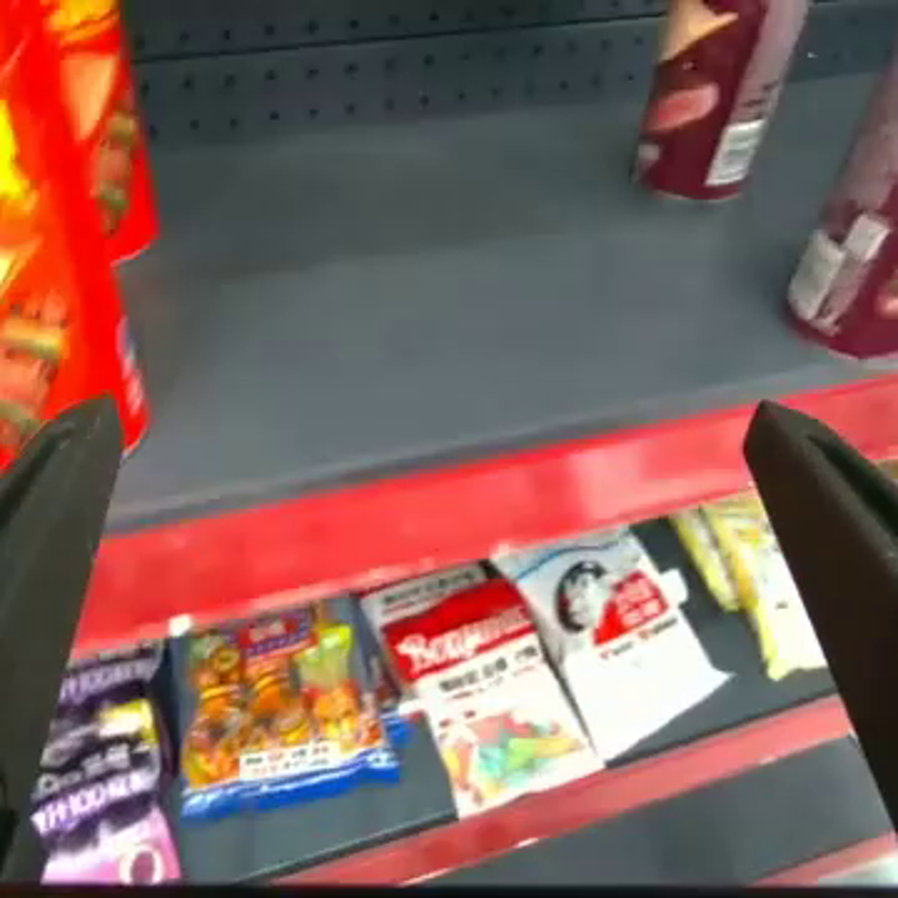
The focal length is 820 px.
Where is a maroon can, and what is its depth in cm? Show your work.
Position in the image: (732, 38)
Endpoints: (655, 76), (773, 106)
Apparent size = sqrt((773 - 655)**2 + (106 - 76)**2) = 122 px
True size ~ 6.3 cm
Distance = focal length * true size / apparent size = 820 * 6.3 / 122 = 42.3 cm
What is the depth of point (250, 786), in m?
0.592
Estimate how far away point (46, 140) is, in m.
0.235
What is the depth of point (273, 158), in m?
0.498
